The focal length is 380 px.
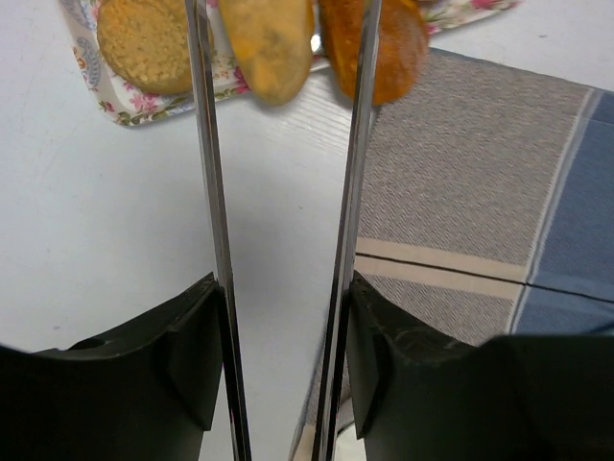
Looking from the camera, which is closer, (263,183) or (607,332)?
(263,183)

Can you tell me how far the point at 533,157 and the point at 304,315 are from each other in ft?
0.673

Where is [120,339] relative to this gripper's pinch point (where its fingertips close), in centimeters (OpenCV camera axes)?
(-3.2, 0.5, -7.2)

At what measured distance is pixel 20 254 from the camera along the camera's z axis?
0.287 meters

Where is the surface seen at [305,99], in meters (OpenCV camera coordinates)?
(0.004, -0.093, 0.260)

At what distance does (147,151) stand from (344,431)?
9.84 inches

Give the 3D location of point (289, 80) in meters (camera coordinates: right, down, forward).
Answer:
(-0.006, -0.088, 0.216)

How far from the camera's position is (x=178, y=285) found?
293mm

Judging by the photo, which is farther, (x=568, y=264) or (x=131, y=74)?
(x=568, y=264)

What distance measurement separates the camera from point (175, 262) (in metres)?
0.288

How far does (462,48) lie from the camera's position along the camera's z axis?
251 mm

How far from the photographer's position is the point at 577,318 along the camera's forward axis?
0.299m

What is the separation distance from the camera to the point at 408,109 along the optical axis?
0.256 m

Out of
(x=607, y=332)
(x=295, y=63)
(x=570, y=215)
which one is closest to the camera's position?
(x=295, y=63)

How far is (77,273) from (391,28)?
28.0 centimetres

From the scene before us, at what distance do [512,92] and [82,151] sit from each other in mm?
305

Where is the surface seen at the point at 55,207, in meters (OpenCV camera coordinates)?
(-0.182, -0.020, 0.278)

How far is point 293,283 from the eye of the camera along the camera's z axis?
0.292 meters

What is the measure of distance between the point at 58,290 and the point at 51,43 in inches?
7.05

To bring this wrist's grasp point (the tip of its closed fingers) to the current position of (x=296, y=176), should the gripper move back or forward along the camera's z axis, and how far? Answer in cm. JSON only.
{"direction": "forward", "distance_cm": 12.3}

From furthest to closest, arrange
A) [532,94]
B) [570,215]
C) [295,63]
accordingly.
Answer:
[570,215], [532,94], [295,63]

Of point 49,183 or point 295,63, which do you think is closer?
point 295,63

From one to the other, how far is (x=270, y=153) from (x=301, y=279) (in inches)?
3.84

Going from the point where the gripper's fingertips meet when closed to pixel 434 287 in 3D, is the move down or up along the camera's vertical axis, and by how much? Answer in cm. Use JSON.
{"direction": "down", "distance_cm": 2.4}

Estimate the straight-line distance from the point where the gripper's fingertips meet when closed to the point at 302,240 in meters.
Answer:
0.135

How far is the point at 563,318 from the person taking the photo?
29.8cm

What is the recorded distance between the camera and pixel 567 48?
25.2 centimetres
